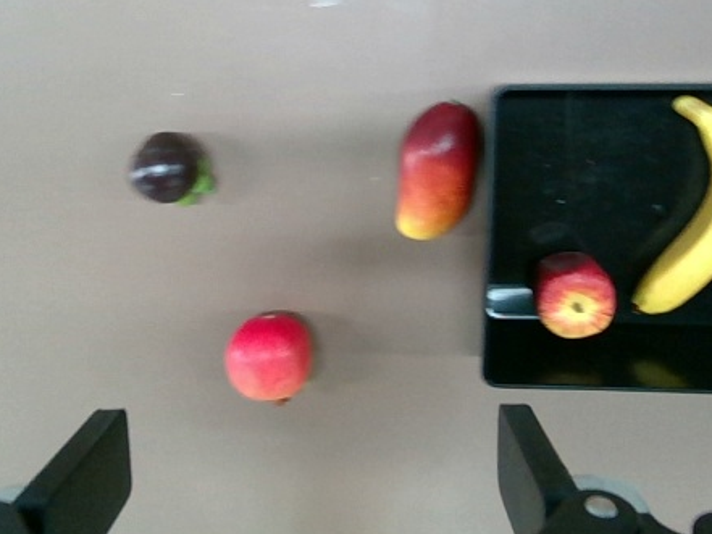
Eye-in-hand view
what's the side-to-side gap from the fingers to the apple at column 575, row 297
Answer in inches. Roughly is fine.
7 right
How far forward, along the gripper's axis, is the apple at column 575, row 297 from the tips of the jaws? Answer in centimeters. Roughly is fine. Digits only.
35
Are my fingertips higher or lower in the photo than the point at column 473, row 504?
higher
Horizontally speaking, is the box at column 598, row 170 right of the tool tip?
yes
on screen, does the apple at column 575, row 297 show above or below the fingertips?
above
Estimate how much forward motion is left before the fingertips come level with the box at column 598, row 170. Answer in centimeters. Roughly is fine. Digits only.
39
